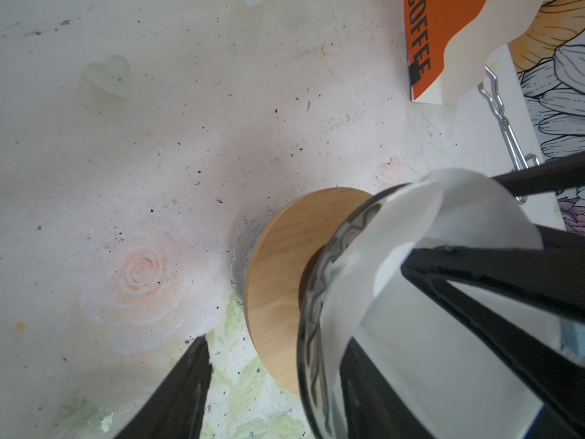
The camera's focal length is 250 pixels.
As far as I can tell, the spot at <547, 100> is 0.443 metres from the camera.
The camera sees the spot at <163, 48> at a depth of 0.208 metres.
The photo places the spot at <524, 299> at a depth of 0.078 metres.
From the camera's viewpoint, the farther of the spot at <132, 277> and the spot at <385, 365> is the spot at <132, 277>.
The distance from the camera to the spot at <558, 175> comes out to 0.101 metres.
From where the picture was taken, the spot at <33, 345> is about 0.177 metres away.
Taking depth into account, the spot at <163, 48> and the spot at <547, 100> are 0.594 metres apart.
